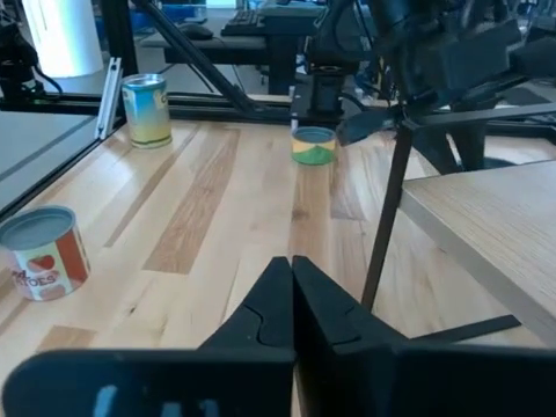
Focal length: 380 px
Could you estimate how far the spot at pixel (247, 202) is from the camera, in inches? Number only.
18.0
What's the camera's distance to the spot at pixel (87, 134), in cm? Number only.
62.4
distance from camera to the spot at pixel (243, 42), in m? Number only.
1.032
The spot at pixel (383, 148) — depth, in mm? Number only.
602
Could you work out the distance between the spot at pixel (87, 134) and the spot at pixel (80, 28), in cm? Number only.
373.5
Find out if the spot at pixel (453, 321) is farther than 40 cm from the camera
No
